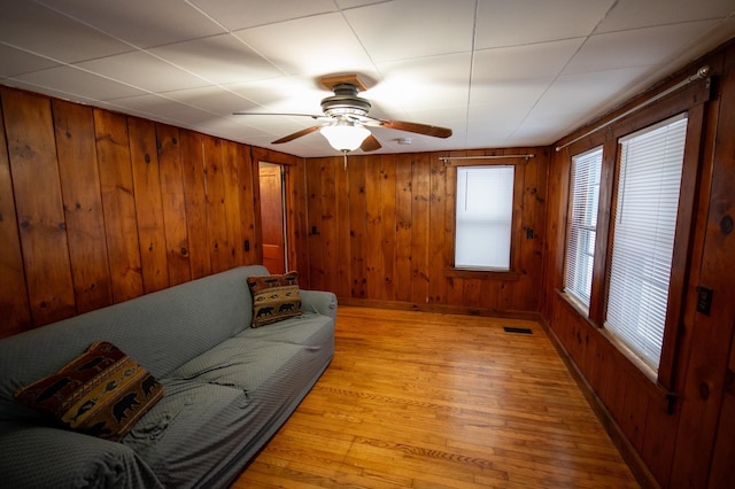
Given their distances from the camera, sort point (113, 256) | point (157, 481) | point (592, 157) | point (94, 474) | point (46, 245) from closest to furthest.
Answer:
point (94, 474) → point (157, 481) → point (46, 245) → point (113, 256) → point (592, 157)

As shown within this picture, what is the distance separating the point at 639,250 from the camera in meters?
1.94

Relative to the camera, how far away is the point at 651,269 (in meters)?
1.81

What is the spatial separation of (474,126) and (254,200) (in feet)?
8.41

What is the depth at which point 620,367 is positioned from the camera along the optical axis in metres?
2.04

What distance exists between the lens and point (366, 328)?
3928 millimetres

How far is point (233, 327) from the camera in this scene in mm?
2666

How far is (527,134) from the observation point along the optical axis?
3223 mm

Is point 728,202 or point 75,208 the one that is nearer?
point 728,202

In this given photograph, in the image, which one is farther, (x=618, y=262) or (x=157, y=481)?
(x=618, y=262)

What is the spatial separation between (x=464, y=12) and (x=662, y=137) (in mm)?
1486

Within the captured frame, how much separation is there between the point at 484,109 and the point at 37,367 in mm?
3063

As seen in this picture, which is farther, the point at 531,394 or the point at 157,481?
the point at 531,394

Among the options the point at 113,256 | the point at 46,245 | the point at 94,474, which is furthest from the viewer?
the point at 113,256

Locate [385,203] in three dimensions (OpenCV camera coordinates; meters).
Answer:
(0.26, -0.59, 4.50)

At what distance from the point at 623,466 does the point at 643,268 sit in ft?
3.87

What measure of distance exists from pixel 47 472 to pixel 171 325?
1.15m

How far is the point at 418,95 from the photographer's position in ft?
6.58

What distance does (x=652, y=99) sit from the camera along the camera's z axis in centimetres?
180

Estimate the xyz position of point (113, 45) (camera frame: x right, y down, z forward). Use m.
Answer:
(-1.08, -0.85, 1.33)

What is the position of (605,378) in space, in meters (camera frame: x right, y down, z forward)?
(1.71, 0.96, 2.24)

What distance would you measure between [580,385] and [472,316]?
1.74 metres

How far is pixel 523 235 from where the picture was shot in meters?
4.05
